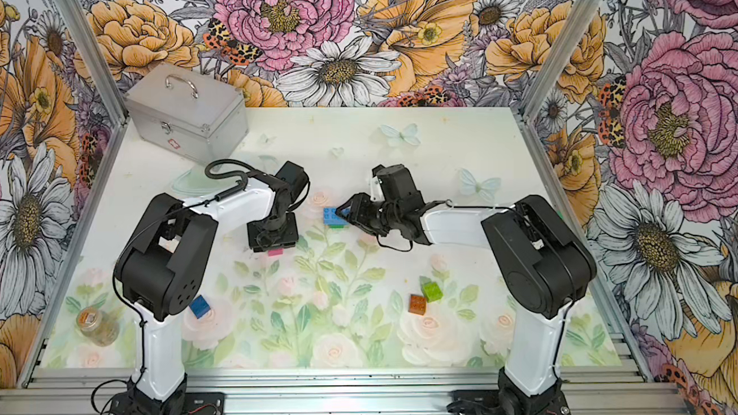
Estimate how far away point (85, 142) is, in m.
1.095
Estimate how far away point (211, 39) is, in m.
1.090
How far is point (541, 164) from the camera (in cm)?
116.5
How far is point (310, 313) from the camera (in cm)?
87.8
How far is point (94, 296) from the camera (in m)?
0.894
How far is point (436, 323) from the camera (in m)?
0.863
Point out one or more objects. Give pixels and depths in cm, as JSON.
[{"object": "lime green lego brick", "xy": [432, 291], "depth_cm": 89.0}, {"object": "silver metal case", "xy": [185, 112], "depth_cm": 102.8}, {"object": "aluminium front rail", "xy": [18, 410], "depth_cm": 82.8}, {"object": "orange lego brick", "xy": [417, 305], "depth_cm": 86.9}, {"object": "small glass jar", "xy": [101, 328], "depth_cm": 80.8}]
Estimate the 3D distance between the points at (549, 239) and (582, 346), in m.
0.423
